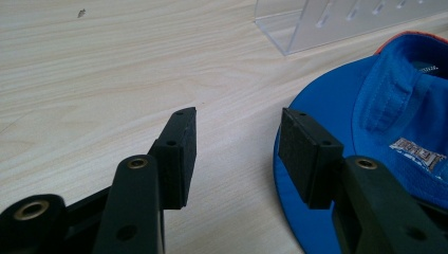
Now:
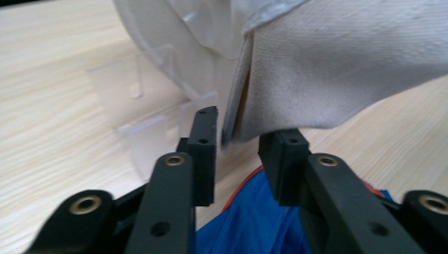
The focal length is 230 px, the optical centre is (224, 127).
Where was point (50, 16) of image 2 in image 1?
out of view
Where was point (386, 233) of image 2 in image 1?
on the gripper
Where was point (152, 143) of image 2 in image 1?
[315, 9]
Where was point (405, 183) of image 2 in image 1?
out of view
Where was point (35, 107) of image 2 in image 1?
out of view
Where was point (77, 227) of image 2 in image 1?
on the gripper
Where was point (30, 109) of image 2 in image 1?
out of view
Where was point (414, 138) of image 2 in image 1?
out of view
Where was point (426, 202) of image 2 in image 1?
on the gripper
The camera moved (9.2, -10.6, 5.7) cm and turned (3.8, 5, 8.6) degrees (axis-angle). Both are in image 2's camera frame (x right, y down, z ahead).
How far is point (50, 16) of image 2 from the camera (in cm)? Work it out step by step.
In image 1: out of view, so can't triangulate
Depth ≈ 31.7 cm
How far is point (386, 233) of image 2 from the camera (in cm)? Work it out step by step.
In image 1: it moves with the camera, so can't triangulate
Depth ≈ 4.9 cm
